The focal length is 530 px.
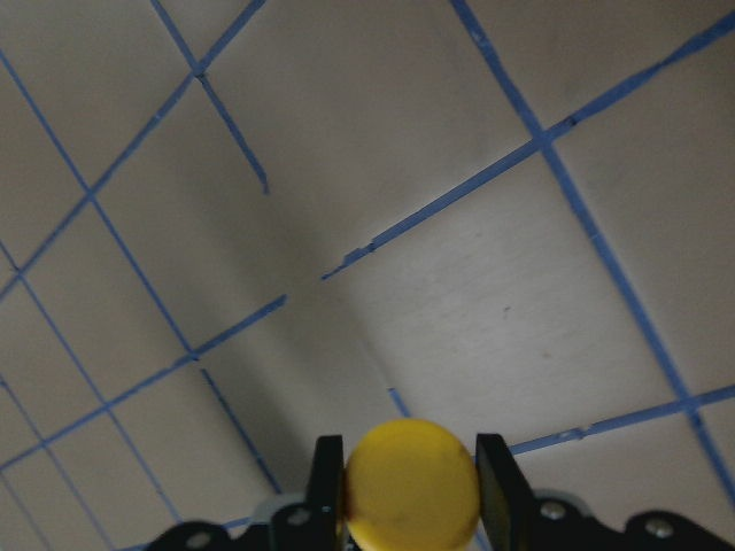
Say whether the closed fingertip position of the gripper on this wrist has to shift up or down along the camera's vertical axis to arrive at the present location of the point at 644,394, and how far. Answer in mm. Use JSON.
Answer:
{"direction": "down", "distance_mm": 41}

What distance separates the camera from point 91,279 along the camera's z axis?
0.72 meters

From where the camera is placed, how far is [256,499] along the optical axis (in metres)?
0.73

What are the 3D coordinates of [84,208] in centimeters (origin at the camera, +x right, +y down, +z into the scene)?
(-36.3, -8.6, 67.9)

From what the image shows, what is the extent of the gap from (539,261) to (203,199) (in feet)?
1.18

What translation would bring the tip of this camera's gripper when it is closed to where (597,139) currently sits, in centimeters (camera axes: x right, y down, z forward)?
(15.6, -15.8, 23.4)

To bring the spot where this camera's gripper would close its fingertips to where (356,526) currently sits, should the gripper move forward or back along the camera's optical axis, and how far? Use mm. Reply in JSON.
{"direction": "back", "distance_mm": 19}

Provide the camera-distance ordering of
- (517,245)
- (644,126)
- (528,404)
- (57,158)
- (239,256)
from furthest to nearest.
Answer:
1. (57,158)
2. (239,256)
3. (528,404)
4. (517,245)
5. (644,126)

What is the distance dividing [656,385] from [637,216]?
0.470 feet

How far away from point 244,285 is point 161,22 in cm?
28.0

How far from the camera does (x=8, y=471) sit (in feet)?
3.47

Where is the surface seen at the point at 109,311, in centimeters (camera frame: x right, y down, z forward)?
(-35.5, 4.9, 72.9)

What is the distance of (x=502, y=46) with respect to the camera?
0.40 metres

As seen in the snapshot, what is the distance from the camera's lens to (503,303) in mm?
472

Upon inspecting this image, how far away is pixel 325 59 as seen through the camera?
466 millimetres

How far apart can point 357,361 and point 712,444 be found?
0.33m

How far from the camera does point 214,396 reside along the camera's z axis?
0.69 m

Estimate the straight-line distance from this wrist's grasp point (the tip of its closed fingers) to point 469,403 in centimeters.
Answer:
37.9

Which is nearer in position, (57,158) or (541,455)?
(541,455)

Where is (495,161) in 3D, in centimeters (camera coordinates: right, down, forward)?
(10.2, -9.3, 43.2)

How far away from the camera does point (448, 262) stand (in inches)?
18.93

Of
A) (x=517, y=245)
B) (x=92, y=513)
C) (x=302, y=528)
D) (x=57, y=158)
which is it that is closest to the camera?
(x=302, y=528)

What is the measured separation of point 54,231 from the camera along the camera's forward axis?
0.72 metres

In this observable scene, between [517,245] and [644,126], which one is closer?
[644,126]

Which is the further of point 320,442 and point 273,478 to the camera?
point 273,478

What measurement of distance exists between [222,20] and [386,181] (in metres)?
0.22

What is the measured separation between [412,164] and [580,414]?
267 millimetres
